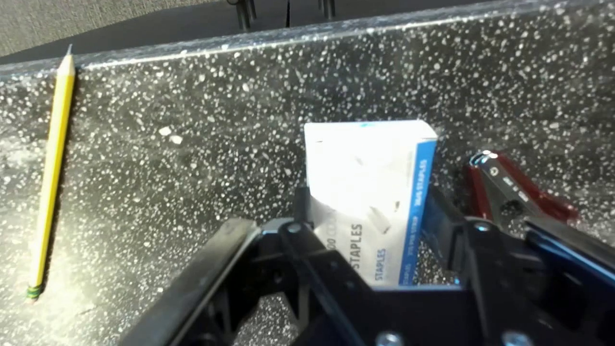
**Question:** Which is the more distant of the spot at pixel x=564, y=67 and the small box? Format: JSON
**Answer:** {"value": "spot at pixel x=564, y=67"}

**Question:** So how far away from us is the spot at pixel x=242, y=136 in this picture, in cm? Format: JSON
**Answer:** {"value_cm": 19.5}

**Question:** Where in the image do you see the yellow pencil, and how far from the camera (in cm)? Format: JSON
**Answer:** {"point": [54, 158], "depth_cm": 19.3}

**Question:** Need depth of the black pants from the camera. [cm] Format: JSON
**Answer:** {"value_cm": null}

